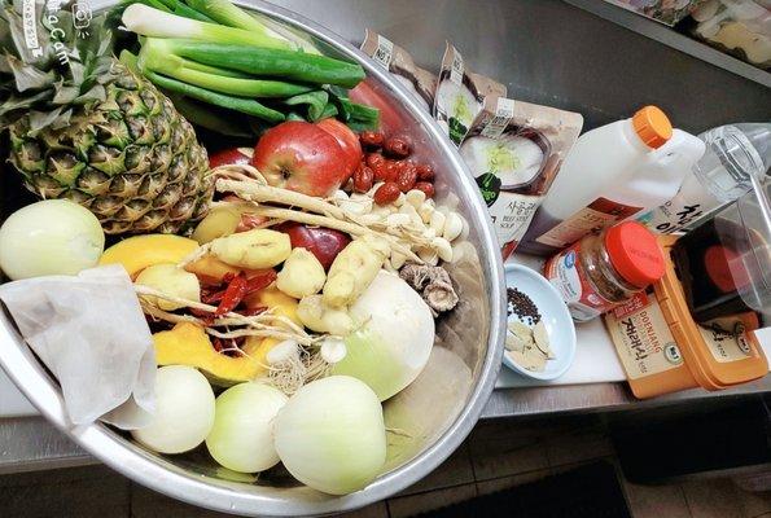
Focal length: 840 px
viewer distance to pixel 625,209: 974 millimetres.
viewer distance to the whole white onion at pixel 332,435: 653 millimetres.
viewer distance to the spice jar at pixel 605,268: 938 millimetres.
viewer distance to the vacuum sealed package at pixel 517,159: 965 millimetres.
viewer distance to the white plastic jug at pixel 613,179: 942 millimetres.
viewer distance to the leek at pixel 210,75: 794 millimetres.
